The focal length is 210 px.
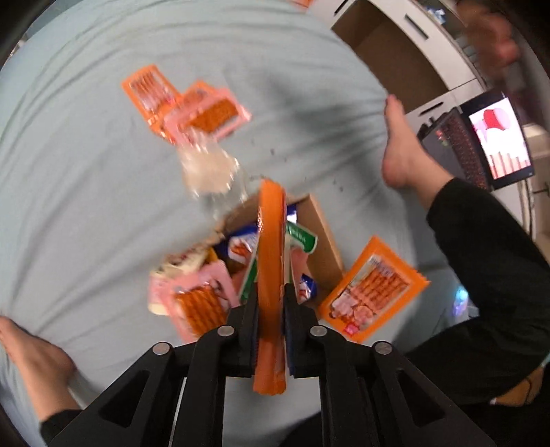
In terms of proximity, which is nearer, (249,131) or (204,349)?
(204,349)

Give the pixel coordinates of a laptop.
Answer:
(481, 138)

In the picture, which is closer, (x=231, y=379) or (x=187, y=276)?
(x=187, y=276)

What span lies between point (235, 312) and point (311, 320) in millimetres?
36

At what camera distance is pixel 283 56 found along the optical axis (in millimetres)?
289

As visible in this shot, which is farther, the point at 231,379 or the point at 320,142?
the point at 320,142

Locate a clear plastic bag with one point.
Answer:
(206,169)

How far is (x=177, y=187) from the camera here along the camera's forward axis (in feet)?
0.75

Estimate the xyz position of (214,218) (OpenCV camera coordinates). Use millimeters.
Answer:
(-68, -20, 242)

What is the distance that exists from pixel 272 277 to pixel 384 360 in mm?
62

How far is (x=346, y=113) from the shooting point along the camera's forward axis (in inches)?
12.88

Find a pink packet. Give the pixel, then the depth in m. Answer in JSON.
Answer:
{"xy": [196, 303], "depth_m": 0.137}

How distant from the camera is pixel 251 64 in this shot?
26.6cm

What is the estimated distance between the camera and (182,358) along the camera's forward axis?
6.3 cm

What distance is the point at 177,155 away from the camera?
0.23 metres

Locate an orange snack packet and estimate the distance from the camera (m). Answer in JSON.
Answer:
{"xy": [272, 241], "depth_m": 0.101}

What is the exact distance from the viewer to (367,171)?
0.33 m

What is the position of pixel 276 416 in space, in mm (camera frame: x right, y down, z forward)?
(7, 293, 251)

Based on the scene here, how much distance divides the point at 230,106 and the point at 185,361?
0.965ft

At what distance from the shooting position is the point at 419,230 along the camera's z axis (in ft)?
1.26

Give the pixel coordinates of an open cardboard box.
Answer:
(323,237)
